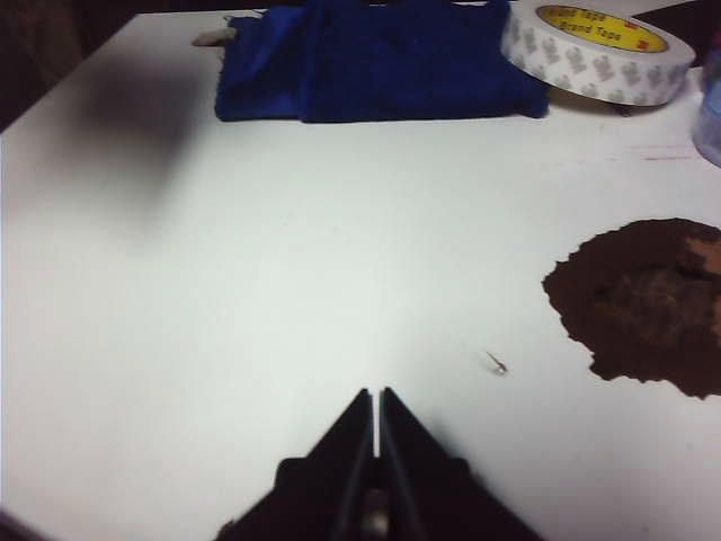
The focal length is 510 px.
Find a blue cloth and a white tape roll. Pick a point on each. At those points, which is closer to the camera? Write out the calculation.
Blue cloth: at (377, 59), depth ~ 33.4 cm
White tape roll: at (597, 47), depth ~ 28.8 cm
Depths: 28.8 < 33.4
Closer: white tape roll
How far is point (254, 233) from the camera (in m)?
0.235
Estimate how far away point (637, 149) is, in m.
0.285
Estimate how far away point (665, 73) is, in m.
0.295
